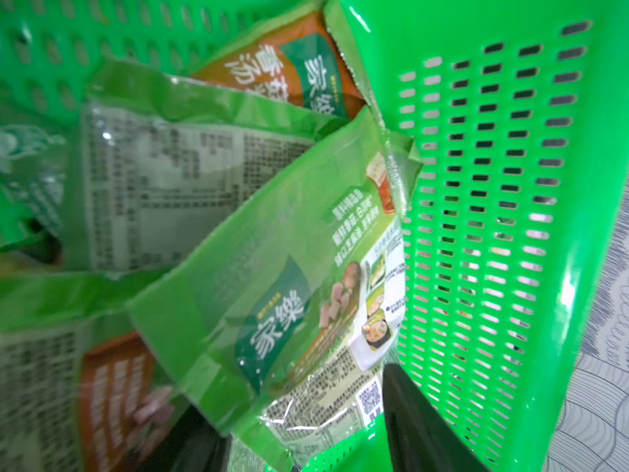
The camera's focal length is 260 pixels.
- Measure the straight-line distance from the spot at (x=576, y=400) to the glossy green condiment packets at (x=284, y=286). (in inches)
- approx. 24.1 inches
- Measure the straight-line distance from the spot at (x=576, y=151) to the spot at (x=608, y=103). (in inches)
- approx. 0.6 inches
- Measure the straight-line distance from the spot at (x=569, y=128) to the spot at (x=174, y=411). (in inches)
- approx. 6.3 inches
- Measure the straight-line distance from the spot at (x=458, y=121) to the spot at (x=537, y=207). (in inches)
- approx. 2.0 inches
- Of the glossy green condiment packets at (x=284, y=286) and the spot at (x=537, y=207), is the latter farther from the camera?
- yes
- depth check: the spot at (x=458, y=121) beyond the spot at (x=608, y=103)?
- yes
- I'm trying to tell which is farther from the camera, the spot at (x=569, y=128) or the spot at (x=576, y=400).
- the spot at (x=576, y=400)
